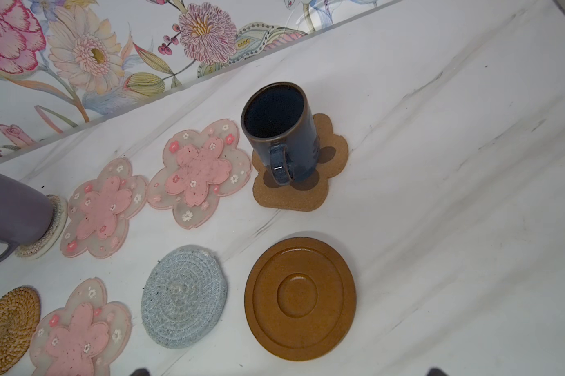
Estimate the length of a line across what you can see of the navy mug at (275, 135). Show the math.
Real size ≈ 6.0 cm
Edges: (251, 144), (314, 123)
Size in the image = √((314 - 251)² + (144 - 123)²) = 66 px
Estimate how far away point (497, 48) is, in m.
0.297
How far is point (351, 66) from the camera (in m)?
0.353
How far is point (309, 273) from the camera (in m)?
0.266
